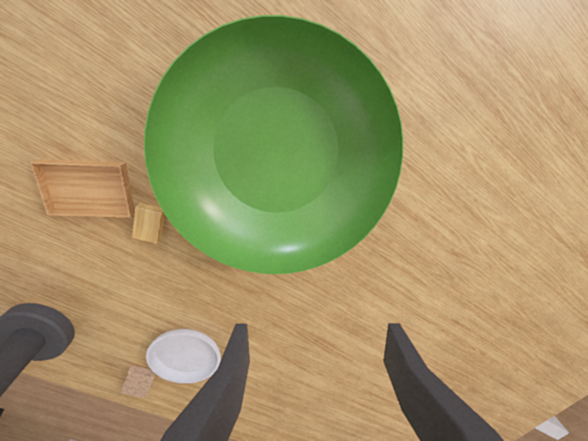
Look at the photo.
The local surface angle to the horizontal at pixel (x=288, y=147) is 0°.
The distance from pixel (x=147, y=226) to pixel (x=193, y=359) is 9 inches.
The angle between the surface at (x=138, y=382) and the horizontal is 0°.
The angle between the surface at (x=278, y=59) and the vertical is 56°.
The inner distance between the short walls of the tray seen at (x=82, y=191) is 3 inches.
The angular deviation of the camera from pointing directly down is 25°.
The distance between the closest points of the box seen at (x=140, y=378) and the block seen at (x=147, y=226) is 9 inches.
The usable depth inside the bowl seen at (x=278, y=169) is 2 inches.
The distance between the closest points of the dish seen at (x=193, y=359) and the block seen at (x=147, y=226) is 6 inches.
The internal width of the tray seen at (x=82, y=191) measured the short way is 2 inches.
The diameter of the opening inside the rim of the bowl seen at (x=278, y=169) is 9 inches.
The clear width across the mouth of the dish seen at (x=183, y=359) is 4 inches.
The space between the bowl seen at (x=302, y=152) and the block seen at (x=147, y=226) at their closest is 2 inches.
